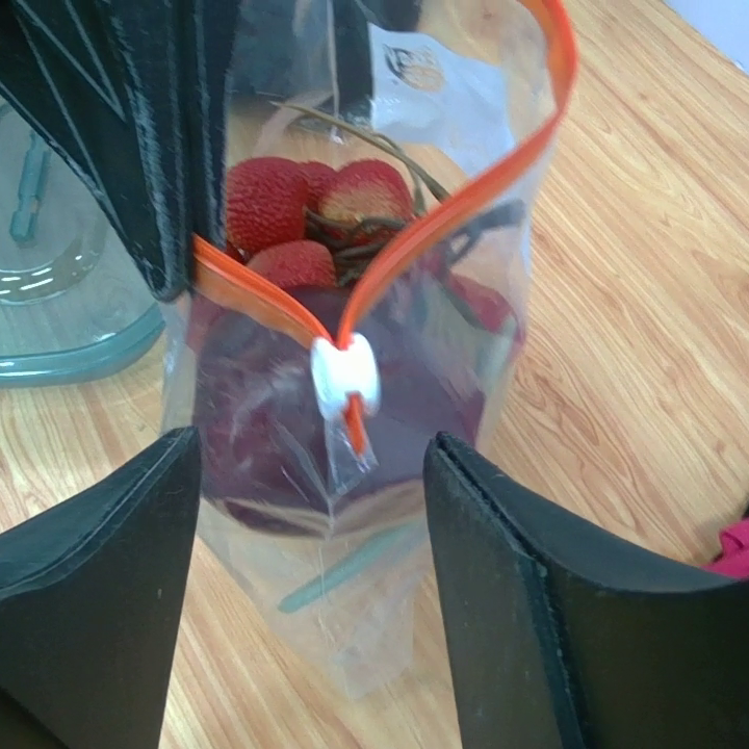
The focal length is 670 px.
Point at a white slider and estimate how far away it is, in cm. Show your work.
Pixel: (343, 370)
Edge pixels: (314, 381), (376, 370)
Apparent size = √((376 - 314)² + (381 - 370)²) = 63 px
Real size ≈ 1.2 cm
Depth = focal length × real size / apparent size = 670 × 1.2 / 63 = 12.8 cm
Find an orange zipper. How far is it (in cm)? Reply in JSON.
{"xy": [228, 282], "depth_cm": 13.8}
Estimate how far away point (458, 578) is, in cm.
11.4
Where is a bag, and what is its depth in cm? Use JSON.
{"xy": [347, 318], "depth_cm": 13.0}
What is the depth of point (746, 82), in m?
0.55
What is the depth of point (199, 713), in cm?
33.0
